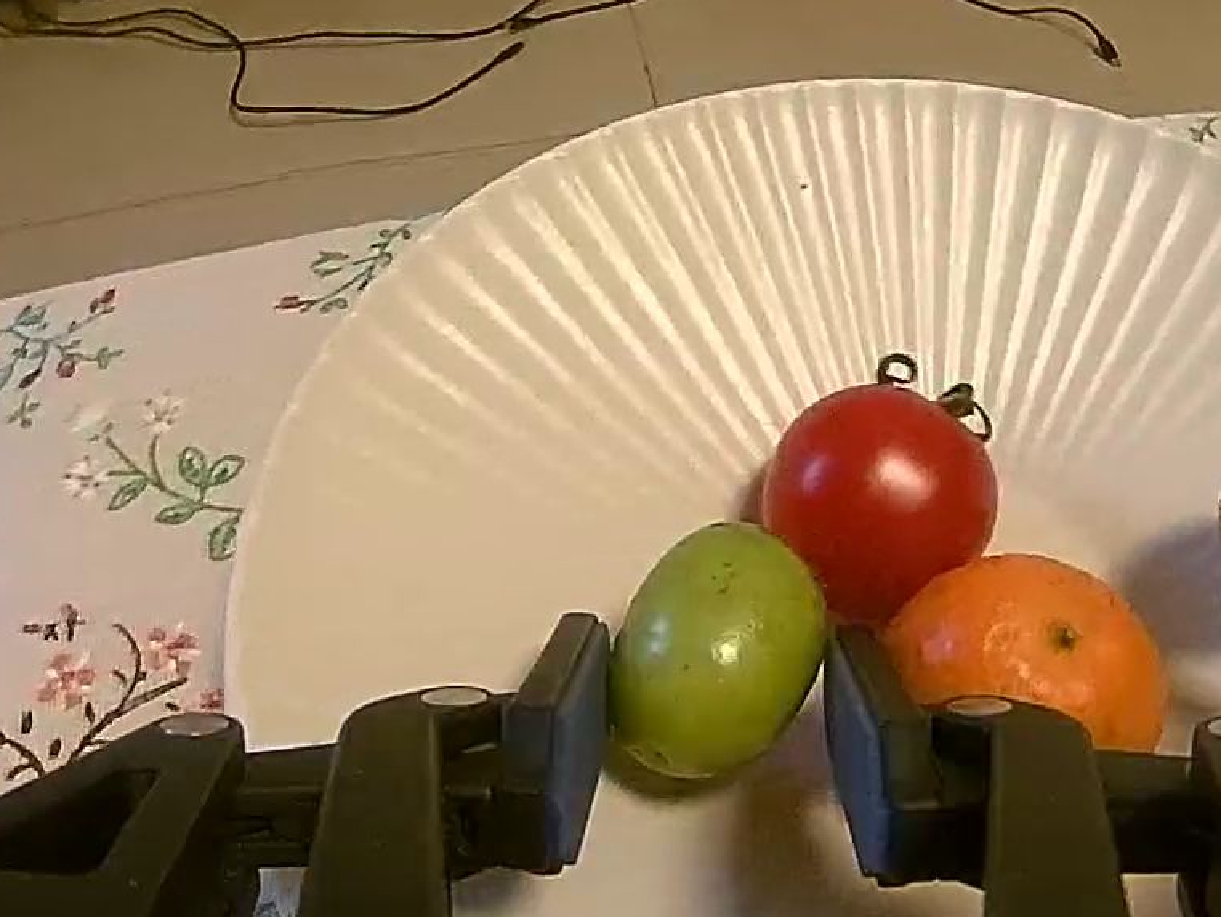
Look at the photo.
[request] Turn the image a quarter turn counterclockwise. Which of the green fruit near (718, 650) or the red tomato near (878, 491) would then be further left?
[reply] The red tomato.
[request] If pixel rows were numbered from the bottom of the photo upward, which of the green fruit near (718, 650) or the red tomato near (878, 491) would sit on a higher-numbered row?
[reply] The red tomato.
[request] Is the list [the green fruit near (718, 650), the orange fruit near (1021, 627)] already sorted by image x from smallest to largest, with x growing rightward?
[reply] Yes.
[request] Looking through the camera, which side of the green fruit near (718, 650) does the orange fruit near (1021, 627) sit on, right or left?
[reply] Right.
